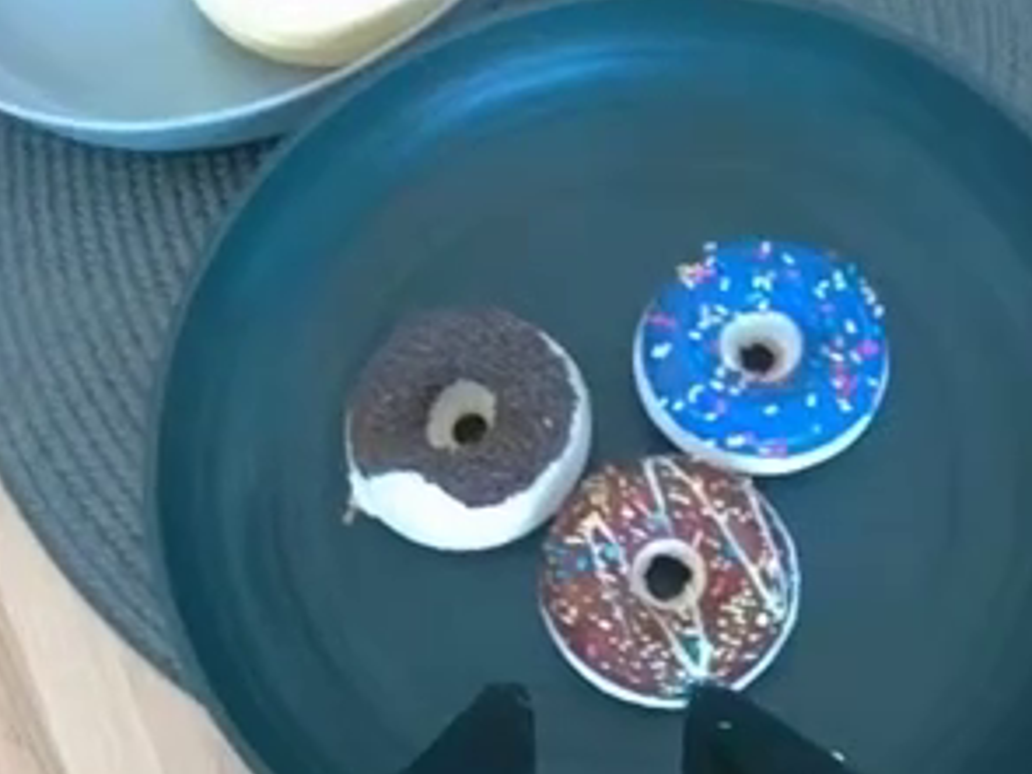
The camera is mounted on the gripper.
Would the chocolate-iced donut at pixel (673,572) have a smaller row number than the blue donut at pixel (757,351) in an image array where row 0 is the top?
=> No.
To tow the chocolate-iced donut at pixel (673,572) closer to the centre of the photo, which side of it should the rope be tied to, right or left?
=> Left.
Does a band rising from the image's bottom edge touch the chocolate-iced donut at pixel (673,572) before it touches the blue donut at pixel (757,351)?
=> Yes.
